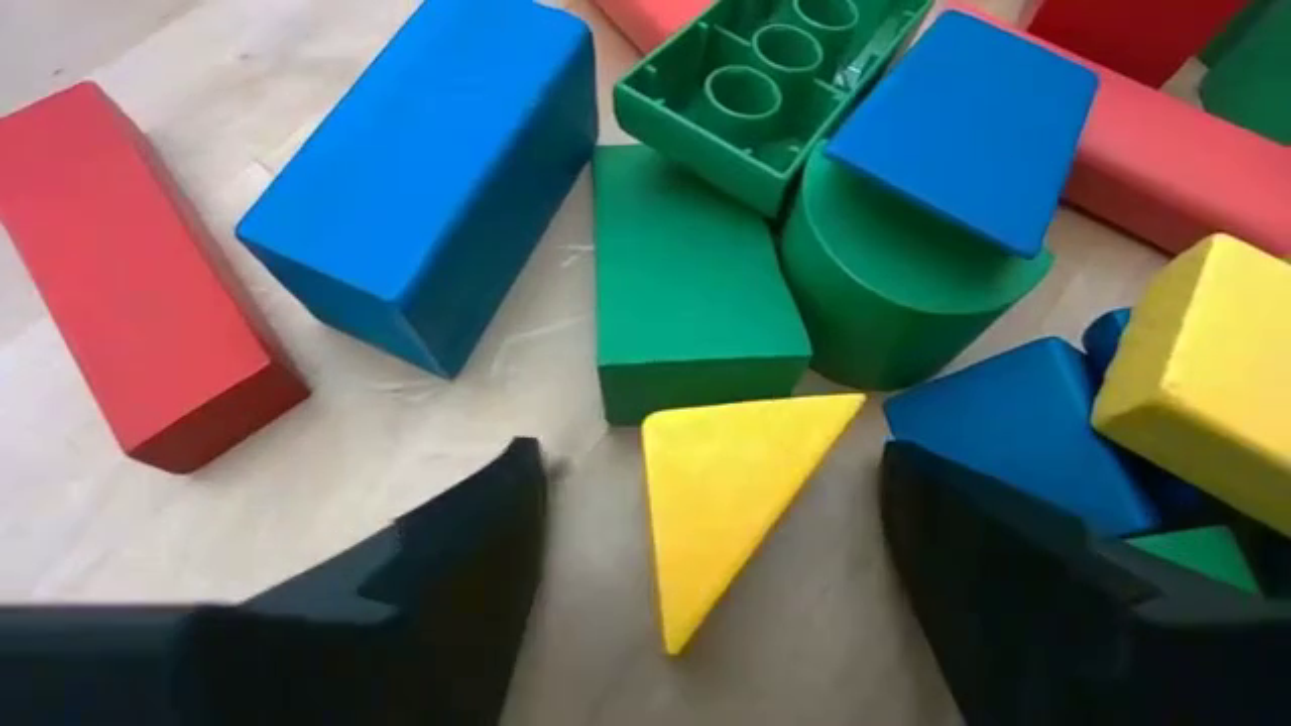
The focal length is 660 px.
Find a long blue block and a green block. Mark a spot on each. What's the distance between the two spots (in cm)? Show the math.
Long blue block: pixel (424, 172), depth ≈ 9.5 cm
Green block: pixel (686, 283), depth ≈ 10.2 cm
Gap across the image ≈ 4.2 cm
Depth gap = 10.2 − 9.5 = 0.7 cm
Straight-line distance = √(gap across the image² + depth gap²) = √(4.2² + 0.7²) = 4.3 cm
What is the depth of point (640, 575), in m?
0.103
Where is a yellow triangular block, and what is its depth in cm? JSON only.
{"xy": [733, 491], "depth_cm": 8.5}
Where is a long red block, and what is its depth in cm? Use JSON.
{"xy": [142, 273], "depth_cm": 10.4}
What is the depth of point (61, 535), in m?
0.104
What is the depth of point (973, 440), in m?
0.099
